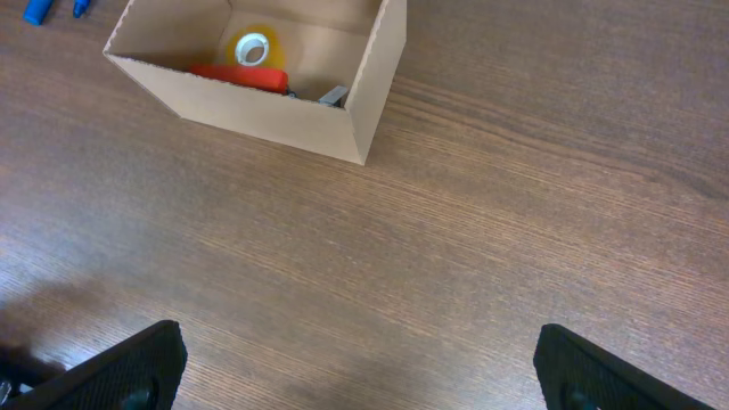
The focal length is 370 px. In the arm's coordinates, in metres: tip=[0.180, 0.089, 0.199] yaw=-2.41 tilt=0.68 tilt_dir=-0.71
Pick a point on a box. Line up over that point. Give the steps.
Box: pixel (340, 34)
Where the gripper would land: (387, 311)
Offset right in the image ≈ -0.045 m
Offset up in the image ≈ 0.262 m
Image right, in the arm's axes = (cos(yaw), sin(yaw)) = (cos(-2.41), sin(-2.41)) = (-0.744, -0.668)
Image up, in the arm's axes = (-sin(yaw), cos(yaw)) = (0.668, -0.744)
Move = offset right × image right + offset up × image up = -0.045 × (-0.744, -0.668) + 0.262 × (0.668, -0.744) = (0.208, -0.165) m
Goal = tip + move = (0.180, 0.089) + (0.208, -0.165) = (0.388, -0.076) m
Distance to move = √(0.208² + (-0.165)²) = 0.265 m
Lined up before moving (within 0.02 m)? 0.265 ≥ 0.02, so no
